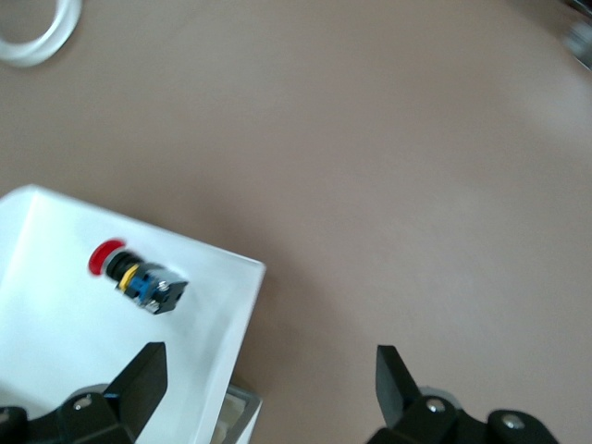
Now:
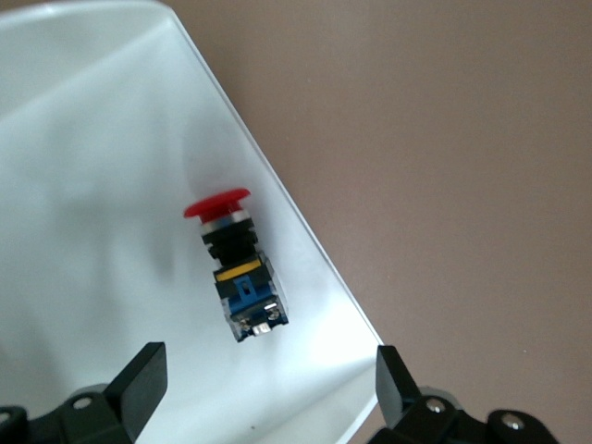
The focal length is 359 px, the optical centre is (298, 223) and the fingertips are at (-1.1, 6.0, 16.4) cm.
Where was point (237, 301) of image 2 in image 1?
[139, 294]
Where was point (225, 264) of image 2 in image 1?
[119, 280]
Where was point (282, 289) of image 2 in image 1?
[175, 274]
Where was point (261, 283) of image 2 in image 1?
[144, 276]
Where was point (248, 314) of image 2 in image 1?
[149, 297]
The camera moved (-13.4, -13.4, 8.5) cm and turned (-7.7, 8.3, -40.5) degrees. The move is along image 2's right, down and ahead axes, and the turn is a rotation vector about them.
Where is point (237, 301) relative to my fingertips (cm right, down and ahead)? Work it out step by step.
In image 1: (139, 294)
Lens distortion: small
With the camera's turn undone = (139, 294) rotated by (7.7, -8.3, 40.5) degrees = (83, 104)
Disparity in y = 104 − 301 = -197 px
Pixels from centre = 104 − 223 = -119 px
Depth = (focal length × move down − pixels from centre × move ahead) ÷ disparity = (359 × (-13.4) − (-119) × 8.5) ÷ (-197) = (-4810.6 − (-1011.5)) ÷ (-197) = -3799.1 ÷ (-197) = 19.3 cm
Right of the camera = (x − centre x) × depth ÷ focal length = (237 − 298) × 19.3 ÷ 359 = -3.3 cm
Down from the camera = (y − centre y) × depth ÷ focal length = (301 − 223) × 19.3 ÷ 359 = 4.2 cm
Offset = (right, down, depth) − fingertips = (-3.3, 4.2, 19.3) − (-1.1, 6.0, 16.4) = (-2.2, -1.8, 2.9) cm
Between the fingers? no
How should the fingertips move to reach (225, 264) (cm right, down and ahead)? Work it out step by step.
In image 1: (119, 280)
Lens distortion: small
With the camera's turn undone = (119, 280) rotated by (7.7, -8.3, 40.5) degrees = (74, 76)
Disparity in y = 76 − 264 = -188 px
Pixels from centre = 76 − 223 = -147 px
Depth = (focal length × move down − pixels from centre × move ahead) ÷ disparity = (359 × (-13.4) − (-147) × 8.5) ÷ (-188) = (-4810.6 − (-1249.5)) ÷ (-188) = -3561.1 ÷ (-188) = 18.9 cm
Right of the camera = (x − centre x) × depth ÷ focal length = (225 − 298) × 18.9 ÷ 359 = -3.8 cm
Down from the camera = (y − centre y) × depth ÷ focal length = (264 − 223) × 18.9 ÷ 359 = 2.2 cm
Offset = (right, down, depth) − fingertips = (-3.8, 2.2, 18.9) − (-1.1, 6.0, 16.4) = (-2.7, -3.8, 2.5) cm
Between the fingers? no
